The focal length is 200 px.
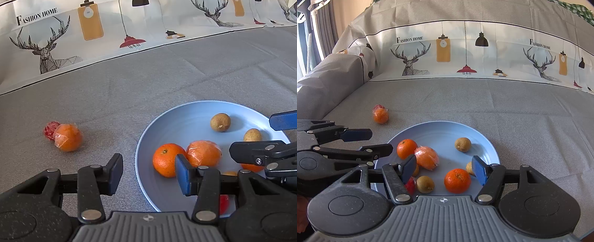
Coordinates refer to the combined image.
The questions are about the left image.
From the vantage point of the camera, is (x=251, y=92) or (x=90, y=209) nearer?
(x=90, y=209)

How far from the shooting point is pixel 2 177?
220mm

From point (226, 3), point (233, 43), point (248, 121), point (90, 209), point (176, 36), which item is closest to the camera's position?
point (90, 209)

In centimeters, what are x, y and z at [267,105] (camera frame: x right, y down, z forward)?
(21.3, -2.5, 30.2)

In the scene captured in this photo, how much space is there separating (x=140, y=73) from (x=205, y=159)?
0.869 feet

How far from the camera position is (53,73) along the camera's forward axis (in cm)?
43.9

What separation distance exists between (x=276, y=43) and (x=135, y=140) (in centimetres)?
58.9

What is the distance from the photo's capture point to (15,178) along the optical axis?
0.22 meters

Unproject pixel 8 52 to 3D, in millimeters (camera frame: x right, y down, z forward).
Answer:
(-408, -192, 435)

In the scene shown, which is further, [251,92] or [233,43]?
[233,43]

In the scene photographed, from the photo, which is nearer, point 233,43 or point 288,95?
point 288,95

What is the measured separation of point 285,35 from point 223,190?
79.8 cm

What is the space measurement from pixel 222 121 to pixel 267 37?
1.781 feet

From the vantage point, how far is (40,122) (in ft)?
1.02

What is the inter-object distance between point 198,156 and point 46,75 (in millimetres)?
415

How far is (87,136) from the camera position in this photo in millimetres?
285

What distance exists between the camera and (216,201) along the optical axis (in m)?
0.07

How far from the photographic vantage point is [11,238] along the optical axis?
4.0 cm

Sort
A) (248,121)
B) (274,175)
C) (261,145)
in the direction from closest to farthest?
1. (274,175)
2. (261,145)
3. (248,121)

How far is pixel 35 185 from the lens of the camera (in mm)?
77

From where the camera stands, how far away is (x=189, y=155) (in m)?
0.21

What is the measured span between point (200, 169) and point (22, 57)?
573 mm

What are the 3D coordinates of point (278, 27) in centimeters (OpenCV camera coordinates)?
(58.9, -41.2, 66.3)
